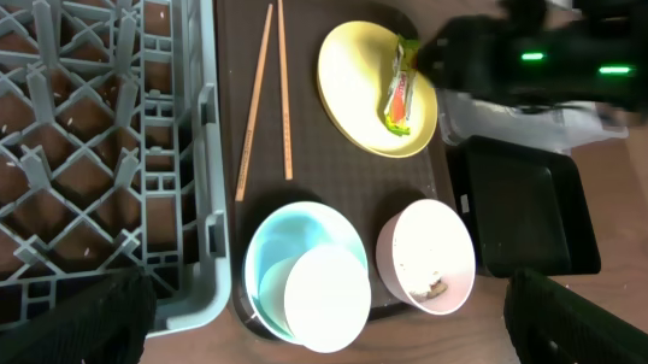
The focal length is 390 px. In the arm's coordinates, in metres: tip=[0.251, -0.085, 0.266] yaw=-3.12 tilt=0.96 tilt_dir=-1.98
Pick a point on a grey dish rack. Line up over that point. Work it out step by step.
Grey dish rack: pixel (82, 187)
Where the gripper would land: (150, 301)
Error right in the image: about -0.064 m
Error up in the image: about 0.083 m
Image right, in the arm's axes = (cos(yaw), sin(yaw)) = (cos(-3.12), sin(-3.12)) = (-1.000, -0.022)
Image up, in the arm's axes = (-sin(yaw), cos(yaw)) = (0.022, -1.000)
Move = error right * image right + error up * image up = -0.064 * (-1.000, -0.022) + 0.083 * (0.022, -1.000) = (0.066, -0.082) m
Target = tip + move = (0.251, -0.085) + (0.066, -0.082) = (0.317, -0.167) m
Length of the move = sqrt(0.066^2 + (-0.082)^2) = 0.105 m
Already lined up (within 0.02 m)? 0.105 >= 0.02, so no
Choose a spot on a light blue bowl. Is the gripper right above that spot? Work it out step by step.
Light blue bowl: pixel (304, 224)
Where the gripper would land: (150, 301)
Error right in the image: about 0.124 m
Error up in the image: about 0.070 m
Image right, in the arm's axes = (cos(yaw), sin(yaw)) = (cos(-3.12), sin(-3.12)) = (-1.000, -0.022)
Image up, in the arm's axes = (-sin(yaw), cos(yaw)) = (0.022, -1.000)
Move = error right * image right + error up * image up = 0.124 * (-1.000, -0.022) + 0.070 * (0.022, -1.000) = (-0.122, -0.073) m
Target = tip + move = (0.251, -0.085) + (-0.122, -0.073) = (0.129, -0.158) m
Length of the move = sqrt((-0.122)^2 + (-0.073)^2) = 0.142 m
Lined up (within 0.02 m)? 0.142 >= 0.02, so no
